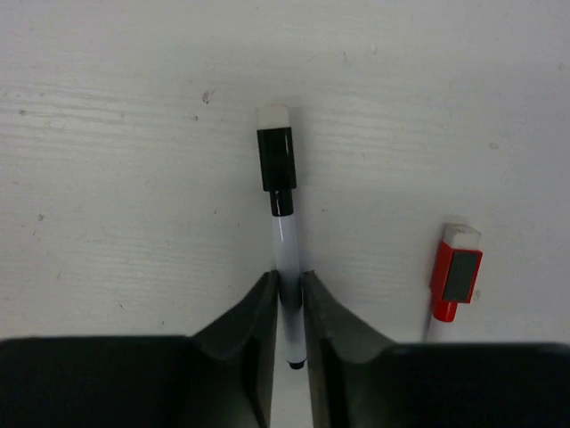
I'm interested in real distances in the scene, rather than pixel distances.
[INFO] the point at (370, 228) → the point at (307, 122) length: 50 millimeters
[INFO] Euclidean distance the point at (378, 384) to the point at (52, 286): 161 millimeters
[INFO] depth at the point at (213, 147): 137 millimeters
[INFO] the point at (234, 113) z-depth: 134 millimeters
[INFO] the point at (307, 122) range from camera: 135 millimeters
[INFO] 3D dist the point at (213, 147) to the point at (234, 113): 15 millimeters
